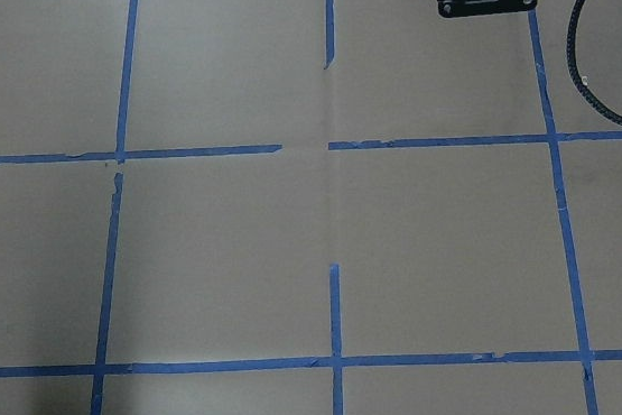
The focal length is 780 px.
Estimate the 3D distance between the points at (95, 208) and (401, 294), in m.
0.349
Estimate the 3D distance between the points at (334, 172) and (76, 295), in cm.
30.6
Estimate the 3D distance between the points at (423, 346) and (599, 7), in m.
0.464
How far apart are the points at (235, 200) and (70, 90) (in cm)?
25.3
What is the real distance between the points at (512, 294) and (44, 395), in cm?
48.6
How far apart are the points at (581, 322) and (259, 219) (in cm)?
35.0
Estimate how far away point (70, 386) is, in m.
0.794
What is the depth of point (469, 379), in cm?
76.9
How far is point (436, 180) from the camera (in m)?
0.860
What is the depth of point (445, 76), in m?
0.910
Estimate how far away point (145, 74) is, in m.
0.940
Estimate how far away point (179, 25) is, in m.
0.962
